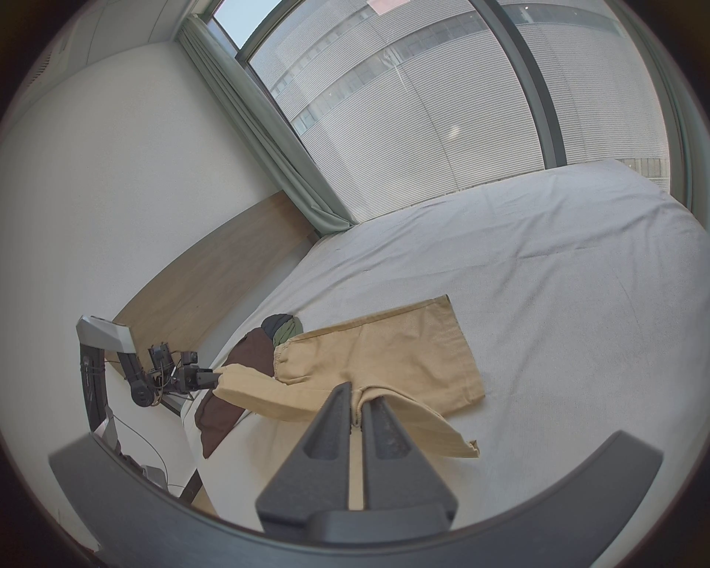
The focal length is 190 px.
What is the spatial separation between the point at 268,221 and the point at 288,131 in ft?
2.00

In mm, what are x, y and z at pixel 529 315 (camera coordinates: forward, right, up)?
(260, 307, -53)

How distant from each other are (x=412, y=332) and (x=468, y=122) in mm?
1135

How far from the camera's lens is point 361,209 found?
53.49 inches

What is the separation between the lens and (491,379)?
22.9cm

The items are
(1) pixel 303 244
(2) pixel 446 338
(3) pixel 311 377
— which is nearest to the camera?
(2) pixel 446 338

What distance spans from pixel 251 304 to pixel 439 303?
3.318 ft

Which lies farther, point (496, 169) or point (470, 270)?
point (496, 169)

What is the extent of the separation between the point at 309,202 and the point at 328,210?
0.466ft

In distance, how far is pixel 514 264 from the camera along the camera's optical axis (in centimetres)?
35.4

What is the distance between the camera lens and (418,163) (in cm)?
100.0

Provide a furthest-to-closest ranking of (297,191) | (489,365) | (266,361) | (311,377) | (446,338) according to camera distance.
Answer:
1. (297,191)
2. (266,361)
3. (311,377)
4. (446,338)
5. (489,365)

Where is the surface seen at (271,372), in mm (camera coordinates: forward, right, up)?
(494, -234, -251)

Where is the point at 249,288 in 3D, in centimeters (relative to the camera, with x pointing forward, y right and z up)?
(103.1, -60.6, -1.9)

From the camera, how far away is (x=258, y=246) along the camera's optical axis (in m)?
1.11

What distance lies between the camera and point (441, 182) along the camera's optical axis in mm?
1013

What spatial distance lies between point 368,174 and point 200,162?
43.33 inches

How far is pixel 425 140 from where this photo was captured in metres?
0.90

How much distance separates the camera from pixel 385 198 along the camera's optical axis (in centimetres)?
123.7

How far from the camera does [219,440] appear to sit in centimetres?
36.9

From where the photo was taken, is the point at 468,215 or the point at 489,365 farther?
the point at 468,215

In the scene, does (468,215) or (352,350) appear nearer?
(352,350)

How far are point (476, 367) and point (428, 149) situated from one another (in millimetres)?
1155
